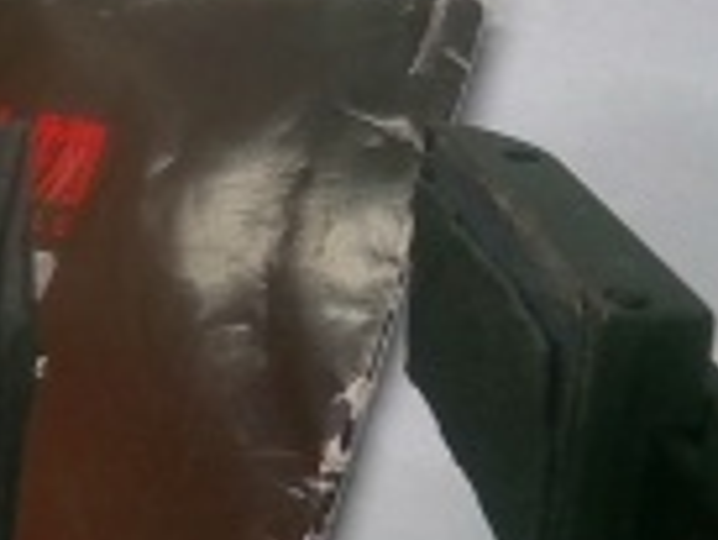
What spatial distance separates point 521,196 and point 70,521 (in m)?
0.120

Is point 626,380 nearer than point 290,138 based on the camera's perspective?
Yes

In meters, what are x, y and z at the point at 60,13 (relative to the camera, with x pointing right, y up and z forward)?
(-0.061, 0.052, 0.225)

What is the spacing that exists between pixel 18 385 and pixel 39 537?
0.104 m

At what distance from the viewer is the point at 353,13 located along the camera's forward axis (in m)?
0.198

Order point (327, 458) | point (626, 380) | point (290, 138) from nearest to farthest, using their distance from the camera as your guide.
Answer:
point (626, 380), point (327, 458), point (290, 138)

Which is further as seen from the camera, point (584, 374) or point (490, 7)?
point (490, 7)

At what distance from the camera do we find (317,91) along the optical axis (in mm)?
196

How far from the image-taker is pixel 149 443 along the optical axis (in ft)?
0.602

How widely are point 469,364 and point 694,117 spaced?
0.098 metres

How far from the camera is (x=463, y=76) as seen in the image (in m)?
0.188

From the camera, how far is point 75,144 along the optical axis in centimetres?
21.1

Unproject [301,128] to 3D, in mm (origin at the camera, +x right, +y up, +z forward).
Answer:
(-10, 24, 194)

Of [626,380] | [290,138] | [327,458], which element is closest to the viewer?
[626,380]

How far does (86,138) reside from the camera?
0.691 feet

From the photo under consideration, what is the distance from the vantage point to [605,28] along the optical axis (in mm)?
188

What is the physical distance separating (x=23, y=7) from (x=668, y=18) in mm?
127

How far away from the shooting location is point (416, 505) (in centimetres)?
17.0

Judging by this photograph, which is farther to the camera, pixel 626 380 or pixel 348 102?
pixel 348 102

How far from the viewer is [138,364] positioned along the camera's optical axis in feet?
0.620

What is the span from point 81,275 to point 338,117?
5.3cm

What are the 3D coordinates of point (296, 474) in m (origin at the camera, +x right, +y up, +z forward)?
(-0.010, -0.030, 0.174)
